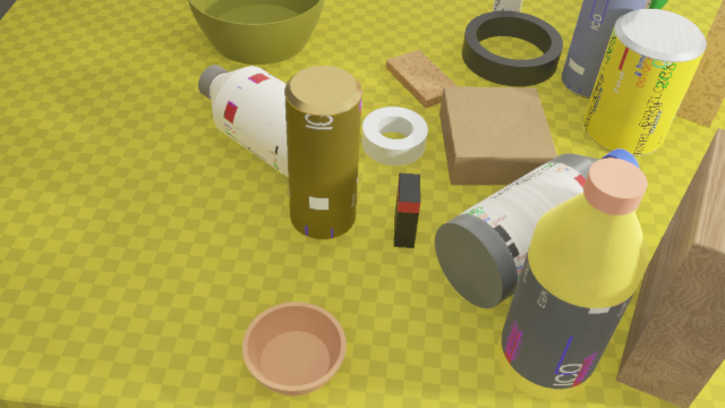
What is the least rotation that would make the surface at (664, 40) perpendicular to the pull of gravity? 0 degrees
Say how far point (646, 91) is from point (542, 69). 13cm
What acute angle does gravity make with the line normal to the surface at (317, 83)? 0 degrees
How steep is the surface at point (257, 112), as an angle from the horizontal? 40 degrees
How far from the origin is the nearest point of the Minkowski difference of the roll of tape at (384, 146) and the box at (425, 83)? 3cm
